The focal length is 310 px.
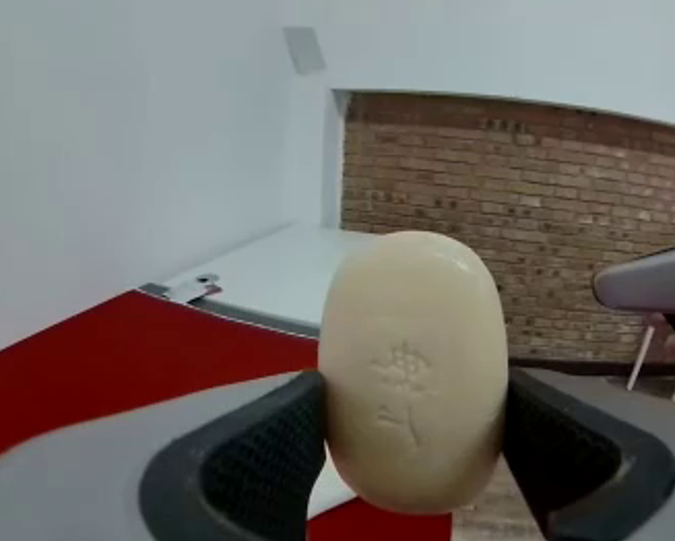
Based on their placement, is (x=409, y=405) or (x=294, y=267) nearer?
(x=409, y=405)

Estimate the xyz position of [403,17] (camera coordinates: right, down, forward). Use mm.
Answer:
(248, -1135, 1107)

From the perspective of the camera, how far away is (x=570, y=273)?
1.34m

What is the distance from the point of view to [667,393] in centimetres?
116.2

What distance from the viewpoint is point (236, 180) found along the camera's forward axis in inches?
43.66

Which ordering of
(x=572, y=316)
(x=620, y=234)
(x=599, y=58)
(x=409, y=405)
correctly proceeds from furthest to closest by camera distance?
(x=572, y=316)
(x=620, y=234)
(x=599, y=58)
(x=409, y=405)

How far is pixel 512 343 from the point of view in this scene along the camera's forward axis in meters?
1.58

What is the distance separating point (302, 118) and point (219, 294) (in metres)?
0.94

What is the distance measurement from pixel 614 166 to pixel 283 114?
5.320 ft

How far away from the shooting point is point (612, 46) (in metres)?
0.82

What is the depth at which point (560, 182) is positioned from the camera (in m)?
1.22

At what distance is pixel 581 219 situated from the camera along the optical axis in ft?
4.06

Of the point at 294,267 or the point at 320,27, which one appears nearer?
the point at 294,267

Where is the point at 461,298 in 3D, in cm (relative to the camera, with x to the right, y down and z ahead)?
(2.9, 0.7, 7.1)

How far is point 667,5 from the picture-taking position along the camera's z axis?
0.61 m

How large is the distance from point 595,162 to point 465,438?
169.4 centimetres

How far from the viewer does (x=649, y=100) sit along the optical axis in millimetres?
830

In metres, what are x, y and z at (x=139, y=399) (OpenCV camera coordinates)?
(-0.312, 0.204, 0.461)

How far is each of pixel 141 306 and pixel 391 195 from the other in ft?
3.94

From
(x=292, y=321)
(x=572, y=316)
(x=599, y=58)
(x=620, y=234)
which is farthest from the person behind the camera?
(x=572, y=316)

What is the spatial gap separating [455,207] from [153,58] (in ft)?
4.43

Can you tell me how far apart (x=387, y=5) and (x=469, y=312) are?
1606mm

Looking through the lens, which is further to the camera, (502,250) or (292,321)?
(502,250)
